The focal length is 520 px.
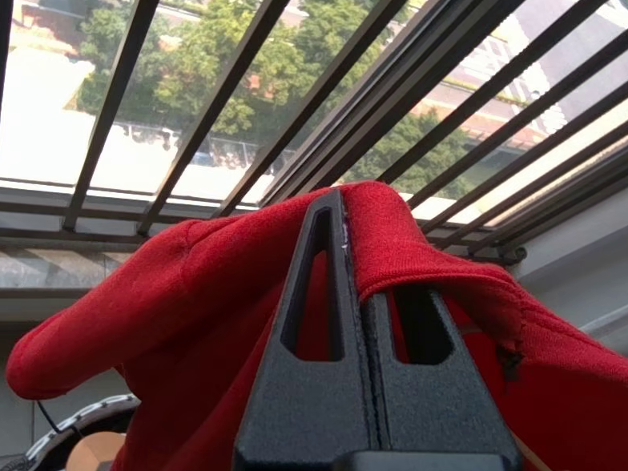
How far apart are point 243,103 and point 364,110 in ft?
0.65

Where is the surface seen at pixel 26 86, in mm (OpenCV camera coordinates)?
(-356, -185, 628)

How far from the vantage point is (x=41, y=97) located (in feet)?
2.13

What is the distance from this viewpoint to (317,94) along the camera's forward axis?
71.8cm

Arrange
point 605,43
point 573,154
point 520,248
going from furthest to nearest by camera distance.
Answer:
point 520,248 > point 573,154 > point 605,43

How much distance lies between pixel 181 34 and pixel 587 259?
1.27 meters

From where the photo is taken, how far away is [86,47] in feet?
1.97

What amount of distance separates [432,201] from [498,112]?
29.4 cm

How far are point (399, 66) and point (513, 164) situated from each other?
1.433ft

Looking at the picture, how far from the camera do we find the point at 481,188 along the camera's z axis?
1.13 m

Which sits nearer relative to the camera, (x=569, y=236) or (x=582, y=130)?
(x=582, y=130)

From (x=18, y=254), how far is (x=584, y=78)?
1.01 metres

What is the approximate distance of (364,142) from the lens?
860mm

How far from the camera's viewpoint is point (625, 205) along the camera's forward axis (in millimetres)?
1324

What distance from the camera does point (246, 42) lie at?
0.62 meters

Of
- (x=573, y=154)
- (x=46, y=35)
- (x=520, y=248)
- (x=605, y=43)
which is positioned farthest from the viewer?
(x=520, y=248)

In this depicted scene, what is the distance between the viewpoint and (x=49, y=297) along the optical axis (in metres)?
0.96

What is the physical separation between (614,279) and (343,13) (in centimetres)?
114.0

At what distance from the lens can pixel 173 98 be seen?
0.71 metres

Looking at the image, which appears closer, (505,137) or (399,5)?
(399,5)

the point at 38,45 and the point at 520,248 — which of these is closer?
the point at 38,45

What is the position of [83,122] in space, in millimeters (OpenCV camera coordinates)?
(-319, -157, 707)

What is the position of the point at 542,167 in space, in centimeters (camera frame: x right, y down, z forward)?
(50.0, -15.0, 114.7)
